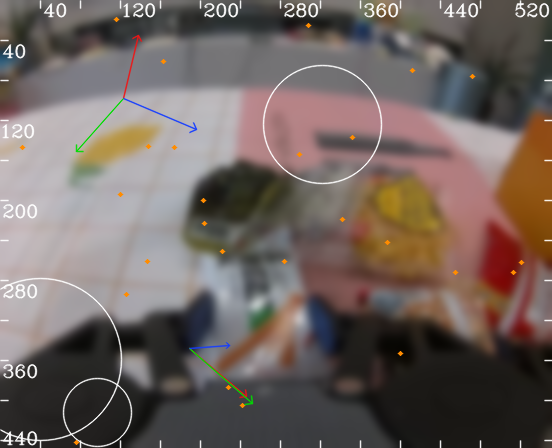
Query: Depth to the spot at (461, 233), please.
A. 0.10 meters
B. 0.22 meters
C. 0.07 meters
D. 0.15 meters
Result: B
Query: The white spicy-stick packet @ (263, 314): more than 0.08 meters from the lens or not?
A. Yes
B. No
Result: A
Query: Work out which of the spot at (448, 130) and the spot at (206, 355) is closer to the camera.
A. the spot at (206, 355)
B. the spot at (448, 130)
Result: A
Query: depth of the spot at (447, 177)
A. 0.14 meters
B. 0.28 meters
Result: B
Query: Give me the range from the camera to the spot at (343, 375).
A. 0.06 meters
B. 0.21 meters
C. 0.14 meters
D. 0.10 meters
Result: A
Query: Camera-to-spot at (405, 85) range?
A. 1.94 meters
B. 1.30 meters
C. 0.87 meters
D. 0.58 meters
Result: B
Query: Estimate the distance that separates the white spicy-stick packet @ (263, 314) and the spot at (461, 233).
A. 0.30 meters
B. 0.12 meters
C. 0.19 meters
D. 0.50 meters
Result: C
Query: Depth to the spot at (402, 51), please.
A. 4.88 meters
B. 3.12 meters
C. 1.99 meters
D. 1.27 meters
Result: D
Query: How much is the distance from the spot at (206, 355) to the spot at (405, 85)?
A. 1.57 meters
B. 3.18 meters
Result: A
